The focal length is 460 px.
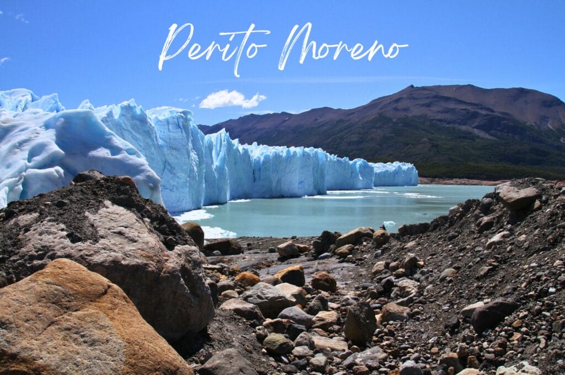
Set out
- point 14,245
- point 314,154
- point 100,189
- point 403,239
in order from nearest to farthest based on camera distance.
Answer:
point 14,245 → point 100,189 → point 403,239 → point 314,154

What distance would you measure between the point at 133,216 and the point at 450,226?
4.47 meters

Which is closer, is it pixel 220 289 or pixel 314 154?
pixel 220 289

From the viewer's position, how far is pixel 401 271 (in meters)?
5.15

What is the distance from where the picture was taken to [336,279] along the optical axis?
19.7 ft

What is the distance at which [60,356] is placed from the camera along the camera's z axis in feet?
5.44

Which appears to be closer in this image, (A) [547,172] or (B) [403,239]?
(B) [403,239]

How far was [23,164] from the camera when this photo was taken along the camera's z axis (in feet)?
28.5

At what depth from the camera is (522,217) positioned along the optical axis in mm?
4539

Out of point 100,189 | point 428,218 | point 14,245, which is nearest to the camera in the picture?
point 14,245

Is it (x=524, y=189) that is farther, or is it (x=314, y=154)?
(x=314, y=154)

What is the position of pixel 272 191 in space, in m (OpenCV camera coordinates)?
(-0.70, 0.26, 33.28)

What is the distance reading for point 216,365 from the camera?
2.33 metres

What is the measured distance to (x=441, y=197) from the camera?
111ft

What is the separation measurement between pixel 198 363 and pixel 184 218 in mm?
15336

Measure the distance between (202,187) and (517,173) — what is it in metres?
57.3

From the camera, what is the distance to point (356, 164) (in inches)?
1797

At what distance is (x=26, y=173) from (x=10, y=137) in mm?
1668

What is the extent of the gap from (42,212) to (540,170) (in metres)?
83.9

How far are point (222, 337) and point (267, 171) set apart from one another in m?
29.8

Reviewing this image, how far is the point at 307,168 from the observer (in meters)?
34.6

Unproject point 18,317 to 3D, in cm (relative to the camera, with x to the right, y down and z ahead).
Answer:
(-100, 49, 173)

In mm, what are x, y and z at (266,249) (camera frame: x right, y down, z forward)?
(-339, 1294, 9562)
